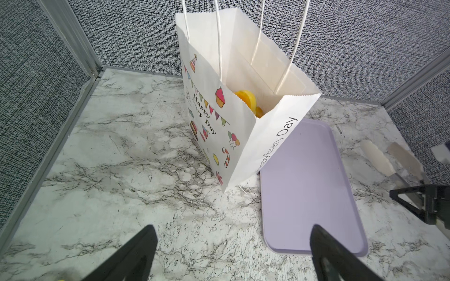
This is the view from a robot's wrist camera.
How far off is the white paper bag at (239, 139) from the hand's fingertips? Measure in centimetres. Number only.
12.8
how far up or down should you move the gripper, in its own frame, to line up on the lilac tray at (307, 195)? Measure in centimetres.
down by 21.8
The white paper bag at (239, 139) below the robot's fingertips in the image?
no
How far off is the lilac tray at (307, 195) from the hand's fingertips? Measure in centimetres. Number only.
39.5
